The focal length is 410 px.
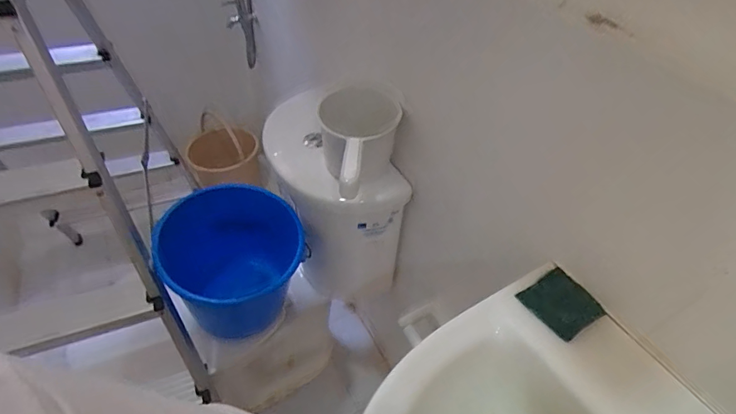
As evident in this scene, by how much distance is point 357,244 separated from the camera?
0.829m

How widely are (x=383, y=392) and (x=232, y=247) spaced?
0.608m

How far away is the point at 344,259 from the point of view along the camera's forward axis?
87.3 cm

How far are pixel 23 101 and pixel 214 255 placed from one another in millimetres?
557

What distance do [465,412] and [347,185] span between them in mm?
310

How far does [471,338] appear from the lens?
0.444 metres

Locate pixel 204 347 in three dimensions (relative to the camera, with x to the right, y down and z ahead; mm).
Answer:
(-344, 295, 856)

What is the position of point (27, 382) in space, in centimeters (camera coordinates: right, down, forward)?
(-13.1, 6.7, 15.7)

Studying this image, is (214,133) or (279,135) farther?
(214,133)

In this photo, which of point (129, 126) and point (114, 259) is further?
point (114, 259)

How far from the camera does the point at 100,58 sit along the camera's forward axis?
2.891 feet

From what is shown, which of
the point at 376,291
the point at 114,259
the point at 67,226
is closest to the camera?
the point at 376,291

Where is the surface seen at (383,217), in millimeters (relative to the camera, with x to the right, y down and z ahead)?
(30, 21, 778)

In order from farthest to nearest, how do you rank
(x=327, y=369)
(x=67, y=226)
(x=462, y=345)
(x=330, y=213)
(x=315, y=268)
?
(x=67, y=226)
(x=327, y=369)
(x=315, y=268)
(x=330, y=213)
(x=462, y=345)

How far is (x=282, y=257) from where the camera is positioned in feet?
3.153

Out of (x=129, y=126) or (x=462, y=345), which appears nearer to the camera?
(x=462, y=345)

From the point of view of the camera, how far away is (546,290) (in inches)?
18.56

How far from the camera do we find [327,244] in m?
0.825

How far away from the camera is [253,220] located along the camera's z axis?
0.881 m

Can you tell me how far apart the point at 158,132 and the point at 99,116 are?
0.639 feet

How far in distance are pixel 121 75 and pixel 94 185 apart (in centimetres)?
46.9

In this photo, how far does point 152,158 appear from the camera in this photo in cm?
130.4

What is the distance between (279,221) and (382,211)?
0.261 metres
